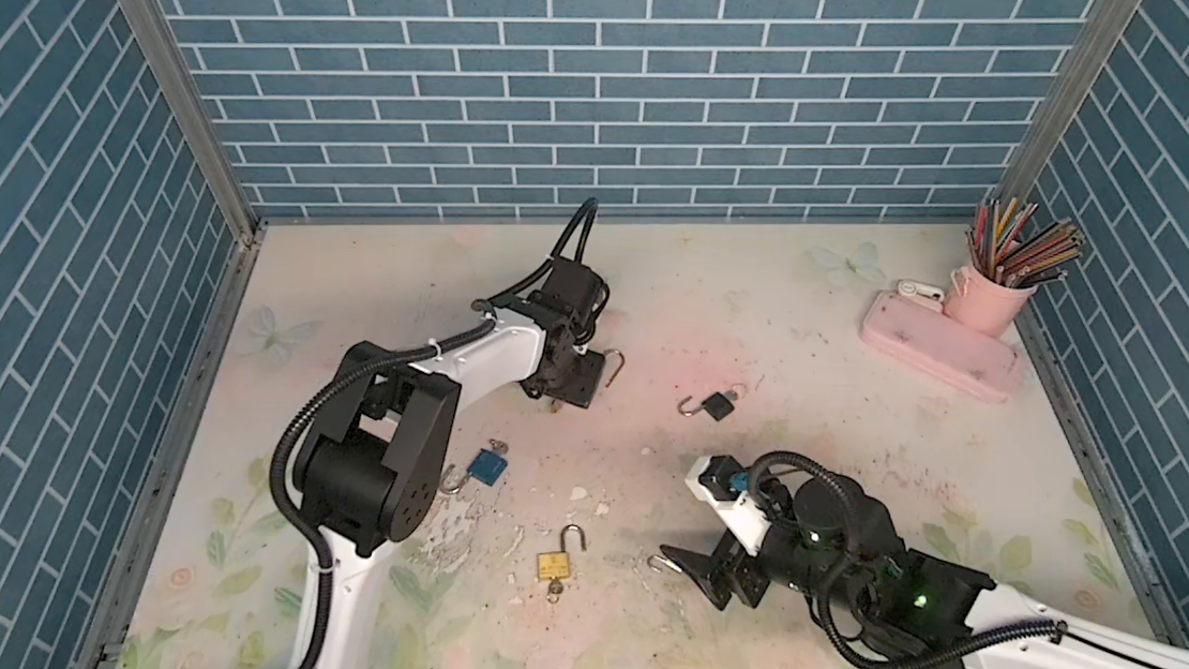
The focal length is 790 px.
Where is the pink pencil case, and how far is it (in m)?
(924, 337), 1.076 m
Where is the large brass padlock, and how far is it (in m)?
(551, 565), 0.886 m
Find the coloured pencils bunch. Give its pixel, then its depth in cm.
(1006, 240), 106.0 cm
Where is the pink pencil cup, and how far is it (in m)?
(994, 310), 1.058 m
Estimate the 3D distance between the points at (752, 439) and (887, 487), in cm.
16.9
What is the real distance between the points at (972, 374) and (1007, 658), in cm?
54.7
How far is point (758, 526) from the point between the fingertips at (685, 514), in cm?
10.9
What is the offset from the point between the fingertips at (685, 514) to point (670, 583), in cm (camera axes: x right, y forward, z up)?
-0.8, 7.5, -9.8
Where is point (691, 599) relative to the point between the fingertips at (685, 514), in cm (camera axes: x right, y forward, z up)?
1.5, 6.5, -11.2
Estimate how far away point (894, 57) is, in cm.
105.4
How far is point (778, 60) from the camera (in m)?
1.054
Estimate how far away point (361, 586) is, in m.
0.602
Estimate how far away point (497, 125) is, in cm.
113.2
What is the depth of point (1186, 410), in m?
0.883
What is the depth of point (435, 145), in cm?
116.3
